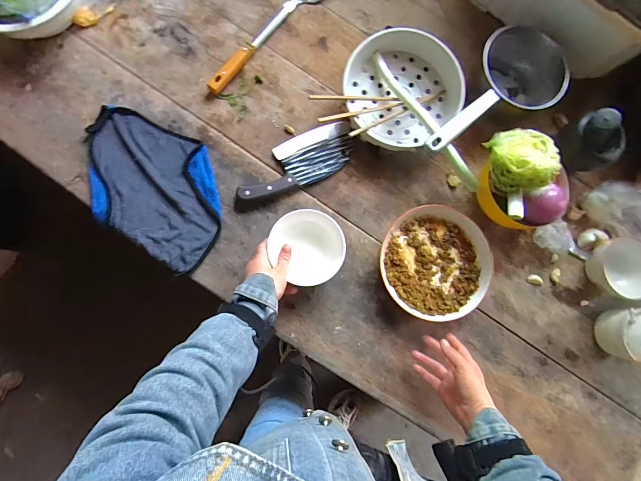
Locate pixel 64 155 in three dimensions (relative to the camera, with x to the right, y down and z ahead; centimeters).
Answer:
(-47.3, -15.7, 61.5)

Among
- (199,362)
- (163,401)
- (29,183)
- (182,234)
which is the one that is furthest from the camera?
(29,183)

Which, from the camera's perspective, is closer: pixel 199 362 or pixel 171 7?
pixel 199 362

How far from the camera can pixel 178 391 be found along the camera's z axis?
0.344 m

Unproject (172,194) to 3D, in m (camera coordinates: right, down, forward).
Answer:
(-0.271, -0.084, 0.610)

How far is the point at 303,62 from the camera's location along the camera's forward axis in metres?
0.668

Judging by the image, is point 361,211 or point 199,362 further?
point 361,211

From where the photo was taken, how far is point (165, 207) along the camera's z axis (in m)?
0.611

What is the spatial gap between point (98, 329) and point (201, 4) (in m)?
1.350

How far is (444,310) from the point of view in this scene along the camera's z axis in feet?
1.979

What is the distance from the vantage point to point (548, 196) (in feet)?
1.789

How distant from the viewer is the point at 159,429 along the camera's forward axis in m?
0.295

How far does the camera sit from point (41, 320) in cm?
130.4

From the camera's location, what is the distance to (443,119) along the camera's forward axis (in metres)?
0.640

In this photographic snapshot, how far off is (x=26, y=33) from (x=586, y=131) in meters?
0.987

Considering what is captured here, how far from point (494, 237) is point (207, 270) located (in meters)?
0.551

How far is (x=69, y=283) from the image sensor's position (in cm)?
135.9

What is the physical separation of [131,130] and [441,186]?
0.597m

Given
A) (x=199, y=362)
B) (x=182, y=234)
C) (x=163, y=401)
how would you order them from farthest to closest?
1. (x=182, y=234)
2. (x=199, y=362)
3. (x=163, y=401)

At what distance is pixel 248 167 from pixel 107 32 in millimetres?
384

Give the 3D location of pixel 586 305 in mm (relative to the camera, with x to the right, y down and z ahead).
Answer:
(514, 125, 644)

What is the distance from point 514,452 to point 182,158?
0.676 metres
